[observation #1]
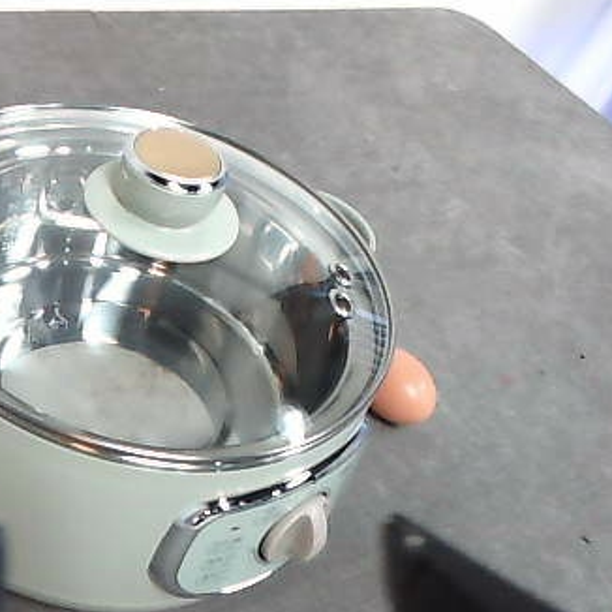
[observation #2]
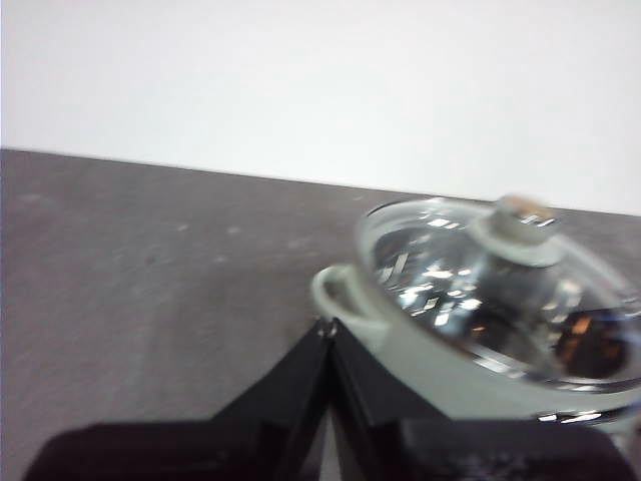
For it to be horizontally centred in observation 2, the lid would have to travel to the left.
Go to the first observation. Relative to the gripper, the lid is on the left.
